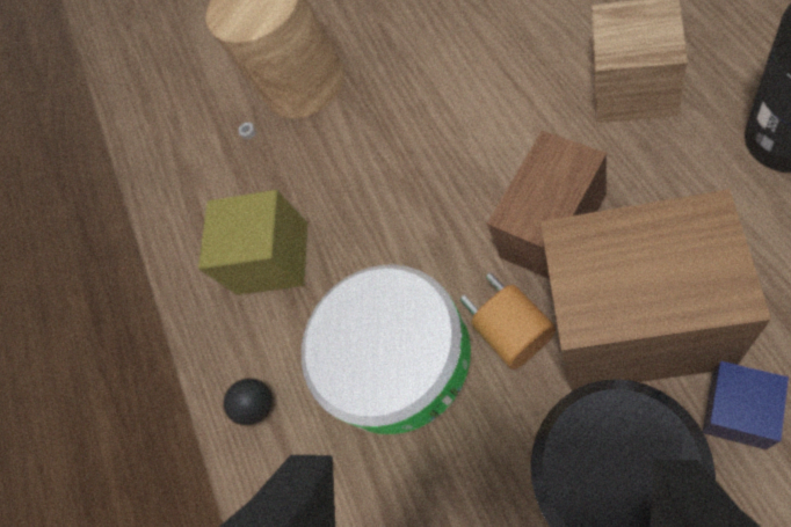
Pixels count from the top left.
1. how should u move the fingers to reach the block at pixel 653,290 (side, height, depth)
You'd move 66 mm to the right, 16 mm up and 134 mm forward.
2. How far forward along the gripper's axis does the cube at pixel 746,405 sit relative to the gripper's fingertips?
Still 148 mm.
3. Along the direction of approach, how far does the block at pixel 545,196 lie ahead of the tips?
Close to 206 mm.
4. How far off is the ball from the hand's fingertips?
I estimate 236 mm.
